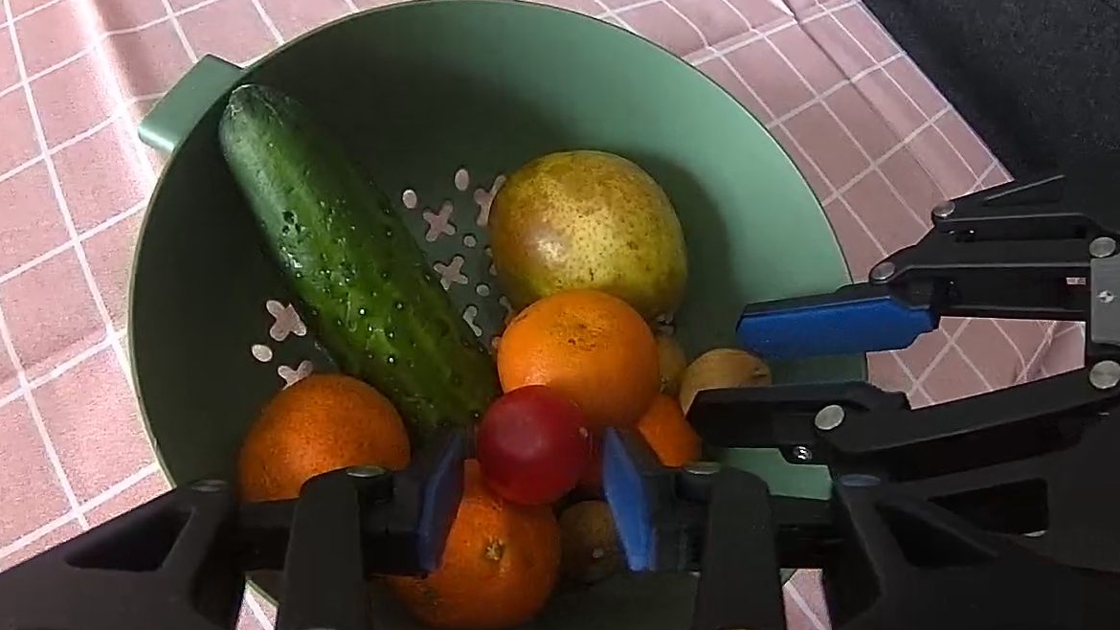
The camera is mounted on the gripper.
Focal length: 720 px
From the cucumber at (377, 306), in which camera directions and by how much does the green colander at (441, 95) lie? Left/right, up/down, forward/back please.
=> 0.9 centimeters right, 6.8 centimeters up and 5.6 centimeters forward.
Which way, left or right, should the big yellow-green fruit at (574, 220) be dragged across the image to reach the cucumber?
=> Left.
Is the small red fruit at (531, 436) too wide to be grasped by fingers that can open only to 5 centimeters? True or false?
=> False.
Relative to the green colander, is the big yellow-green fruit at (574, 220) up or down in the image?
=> Down.
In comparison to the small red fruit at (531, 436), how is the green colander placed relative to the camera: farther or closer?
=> Farther.
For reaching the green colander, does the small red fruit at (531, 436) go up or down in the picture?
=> Up.
